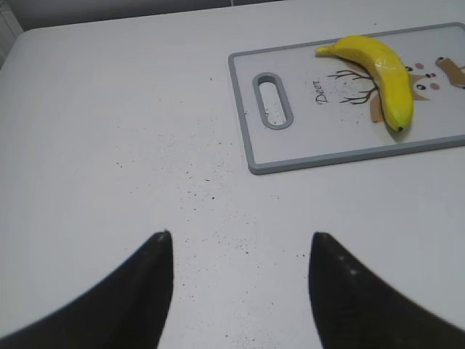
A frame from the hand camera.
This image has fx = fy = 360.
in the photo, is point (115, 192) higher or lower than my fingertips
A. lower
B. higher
B
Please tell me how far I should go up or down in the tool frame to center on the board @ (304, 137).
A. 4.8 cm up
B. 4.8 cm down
B
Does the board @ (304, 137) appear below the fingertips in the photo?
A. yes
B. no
B
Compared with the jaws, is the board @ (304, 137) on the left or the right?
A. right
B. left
A
